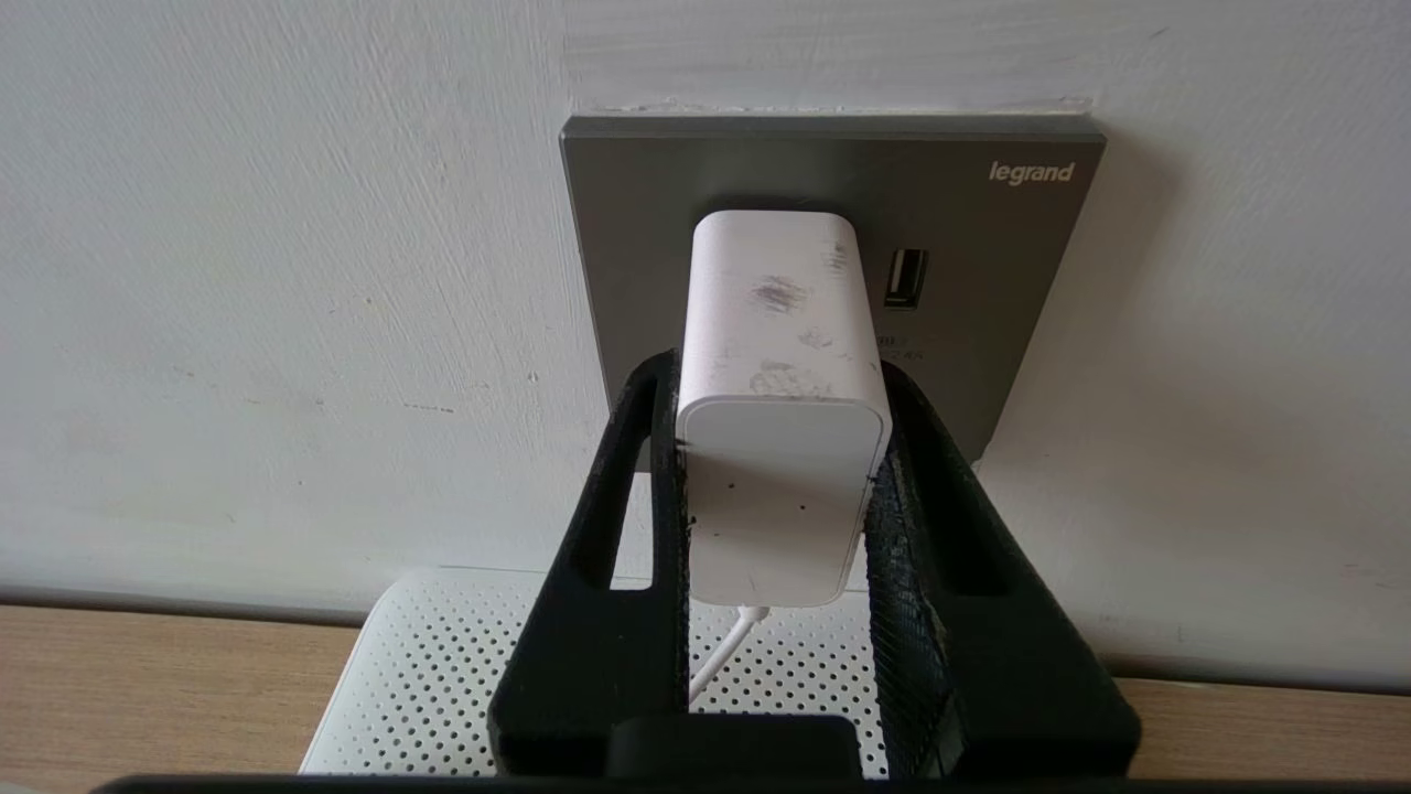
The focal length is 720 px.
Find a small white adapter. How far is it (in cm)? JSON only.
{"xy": [778, 330], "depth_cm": 10.5}
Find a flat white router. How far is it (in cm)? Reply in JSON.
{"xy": [441, 674], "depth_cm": 22.6}
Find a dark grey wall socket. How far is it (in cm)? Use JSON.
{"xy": [991, 277], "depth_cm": 13.1}
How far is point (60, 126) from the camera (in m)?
0.139
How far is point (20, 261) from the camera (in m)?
0.167
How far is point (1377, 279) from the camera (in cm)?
13.3
